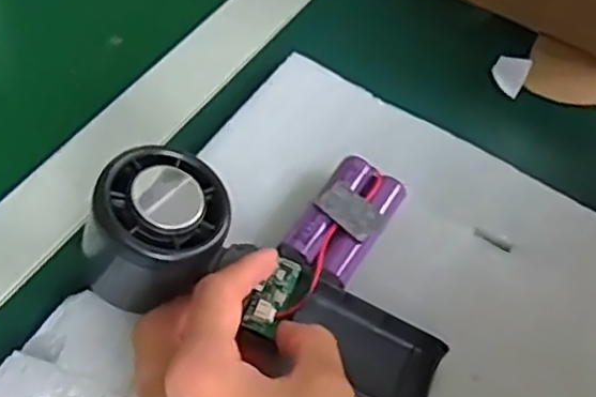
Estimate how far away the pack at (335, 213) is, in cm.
34.2
